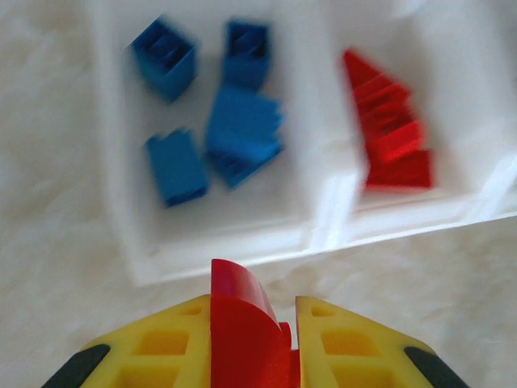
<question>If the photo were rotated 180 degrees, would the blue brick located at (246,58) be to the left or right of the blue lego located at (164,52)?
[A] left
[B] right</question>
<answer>[A]</answer>
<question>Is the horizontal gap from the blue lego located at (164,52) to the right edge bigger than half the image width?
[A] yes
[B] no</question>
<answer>[A]</answer>
